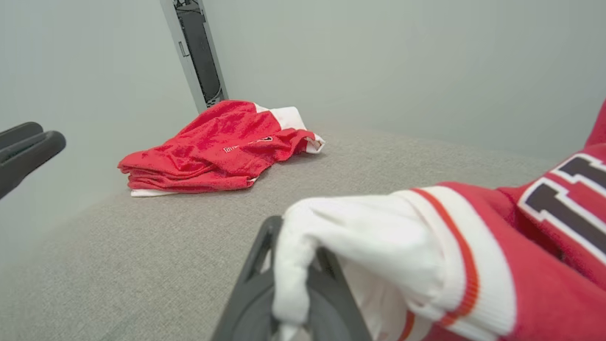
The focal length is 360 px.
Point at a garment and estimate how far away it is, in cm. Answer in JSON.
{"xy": [180, 171], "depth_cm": 42.7}
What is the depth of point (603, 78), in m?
0.49
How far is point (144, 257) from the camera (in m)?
0.34
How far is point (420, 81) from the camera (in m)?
0.69
